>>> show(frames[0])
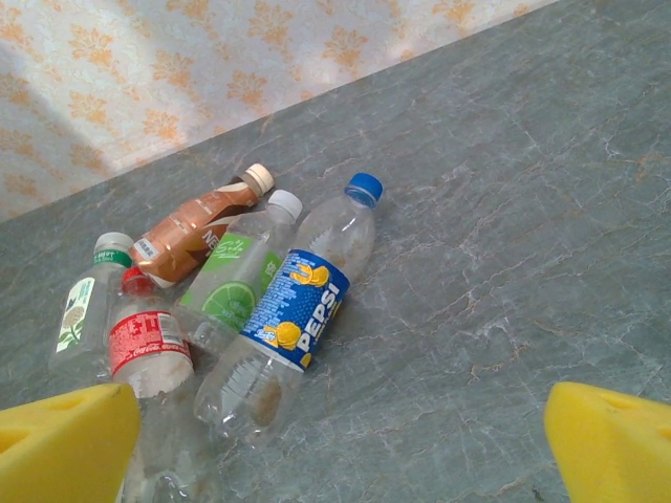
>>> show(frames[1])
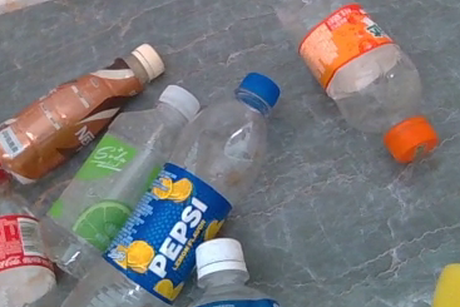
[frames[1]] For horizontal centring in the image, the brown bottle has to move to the right.
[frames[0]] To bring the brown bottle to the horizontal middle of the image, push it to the right.
